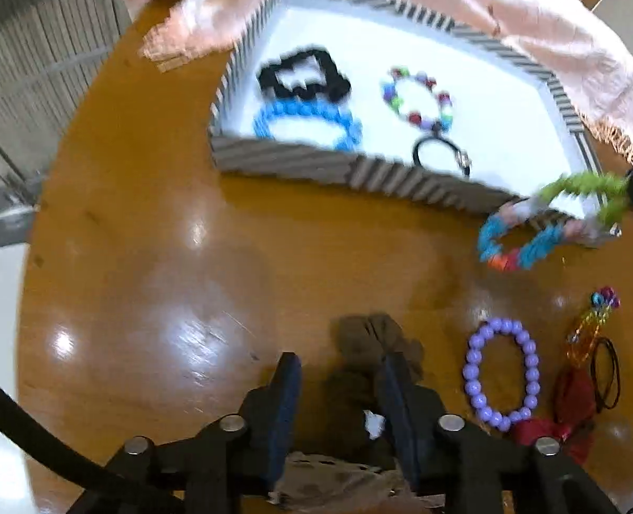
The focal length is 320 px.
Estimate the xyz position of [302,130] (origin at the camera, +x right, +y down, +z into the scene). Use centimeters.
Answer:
(-1.1, -8.3, 20.2)

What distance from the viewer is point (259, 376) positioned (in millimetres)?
150

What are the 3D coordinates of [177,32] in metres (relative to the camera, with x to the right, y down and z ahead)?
(-0.135, -0.212, 0.231)

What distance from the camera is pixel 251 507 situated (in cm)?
12.3

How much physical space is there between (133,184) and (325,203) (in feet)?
0.401

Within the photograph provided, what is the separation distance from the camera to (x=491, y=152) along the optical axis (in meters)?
0.229

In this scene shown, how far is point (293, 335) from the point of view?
159 mm

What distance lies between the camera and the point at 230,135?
150 mm

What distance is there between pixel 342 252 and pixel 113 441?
165mm

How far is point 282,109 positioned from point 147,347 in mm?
165

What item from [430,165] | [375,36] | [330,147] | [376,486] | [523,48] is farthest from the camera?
[523,48]

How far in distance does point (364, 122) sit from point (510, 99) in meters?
0.193

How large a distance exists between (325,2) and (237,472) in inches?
14.26

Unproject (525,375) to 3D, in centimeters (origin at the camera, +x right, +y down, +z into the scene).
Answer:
(13.3, 7.4, 16.4)

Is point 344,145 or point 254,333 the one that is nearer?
point 254,333

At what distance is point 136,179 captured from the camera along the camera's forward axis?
0.585 ft

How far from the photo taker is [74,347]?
0.138m

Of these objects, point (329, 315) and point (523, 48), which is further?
point (523, 48)

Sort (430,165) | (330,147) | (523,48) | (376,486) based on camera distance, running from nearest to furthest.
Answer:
(376,486) → (330,147) → (430,165) → (523,48)

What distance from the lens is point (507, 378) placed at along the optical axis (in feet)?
0.542

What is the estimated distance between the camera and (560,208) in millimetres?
228

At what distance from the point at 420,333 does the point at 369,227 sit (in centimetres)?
6.8

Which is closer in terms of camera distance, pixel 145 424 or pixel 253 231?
pixel 145 424
